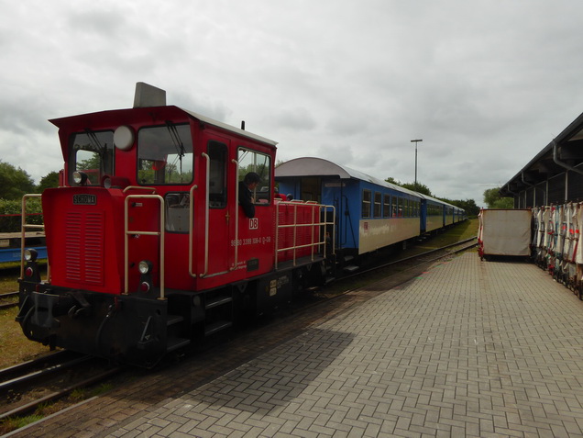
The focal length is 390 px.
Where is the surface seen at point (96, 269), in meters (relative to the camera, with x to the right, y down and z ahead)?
(-2.26, 0.59, 4.50)

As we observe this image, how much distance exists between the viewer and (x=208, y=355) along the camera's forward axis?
5266mm

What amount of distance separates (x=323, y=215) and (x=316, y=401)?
6.94m

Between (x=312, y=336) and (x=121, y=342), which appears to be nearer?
(x=121, y=342)

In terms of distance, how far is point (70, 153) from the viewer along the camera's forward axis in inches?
214

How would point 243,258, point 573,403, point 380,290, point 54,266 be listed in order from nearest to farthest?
point 573,403
point 54,266
point 243,258
point 380,290

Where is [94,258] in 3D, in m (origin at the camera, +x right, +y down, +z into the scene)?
(-2.29, 0.46, 4.50)

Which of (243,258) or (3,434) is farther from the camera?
(243,258)

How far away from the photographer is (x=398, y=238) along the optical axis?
16953 mm

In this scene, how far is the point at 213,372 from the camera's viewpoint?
468 cm

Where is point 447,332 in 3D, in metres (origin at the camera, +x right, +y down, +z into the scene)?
(2.53, 1.84, 6.26)

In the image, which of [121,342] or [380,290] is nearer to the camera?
[121,342]

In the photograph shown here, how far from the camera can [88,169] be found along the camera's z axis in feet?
17.6

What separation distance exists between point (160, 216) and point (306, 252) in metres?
4.80

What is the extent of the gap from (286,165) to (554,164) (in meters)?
10.8

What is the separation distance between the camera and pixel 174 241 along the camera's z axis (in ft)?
15.9

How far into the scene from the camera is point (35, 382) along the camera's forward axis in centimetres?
436

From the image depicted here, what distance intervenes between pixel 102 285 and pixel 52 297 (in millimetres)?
561

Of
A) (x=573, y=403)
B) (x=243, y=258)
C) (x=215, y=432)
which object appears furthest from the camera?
(x=243, y=258)

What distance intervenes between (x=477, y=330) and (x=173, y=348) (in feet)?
16.1

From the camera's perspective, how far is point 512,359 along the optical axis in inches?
202

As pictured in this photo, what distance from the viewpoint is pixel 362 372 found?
15.1ft

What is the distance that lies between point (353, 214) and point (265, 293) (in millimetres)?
5565
